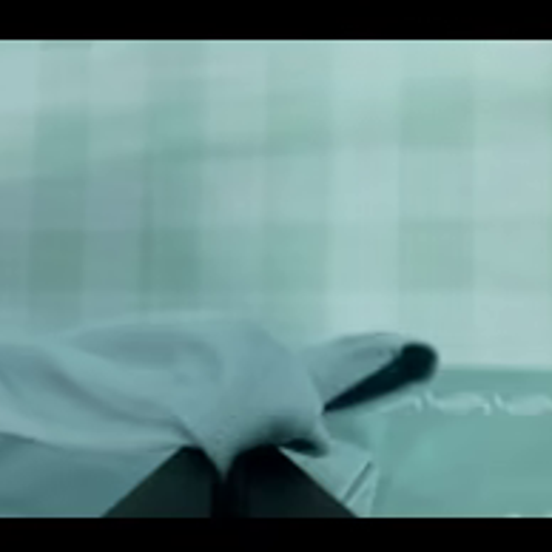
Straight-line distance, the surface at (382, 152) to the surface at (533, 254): 10 centimeters.
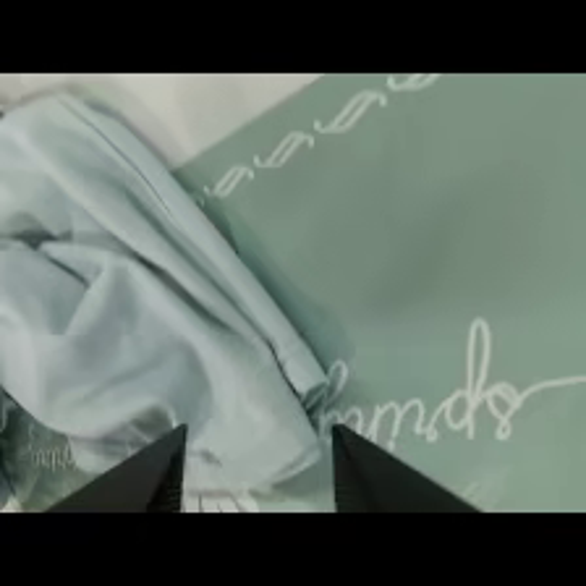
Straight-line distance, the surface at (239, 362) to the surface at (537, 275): 14 centimeters.
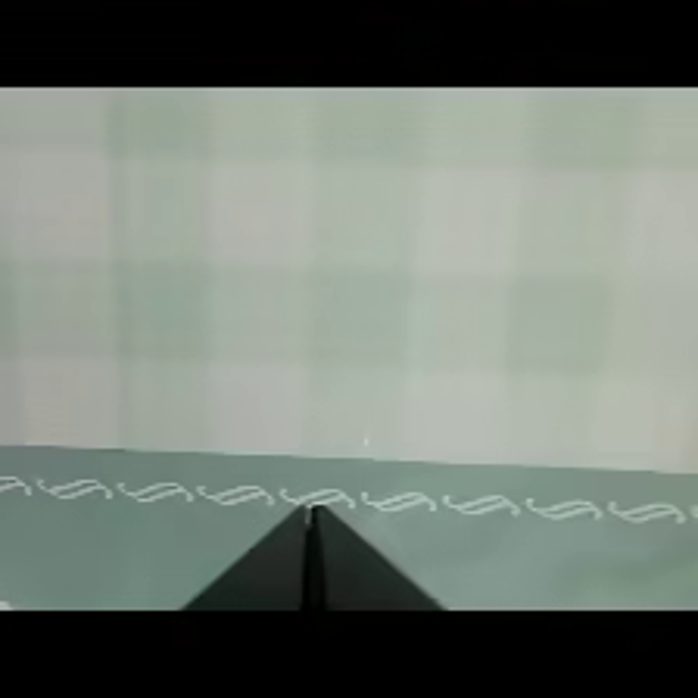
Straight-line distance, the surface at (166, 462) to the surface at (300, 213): 12 centimeters.
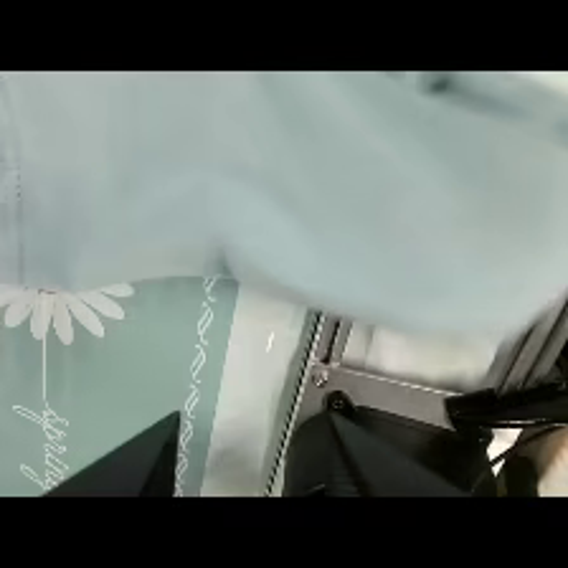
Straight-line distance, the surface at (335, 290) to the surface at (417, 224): 7 centimeters.
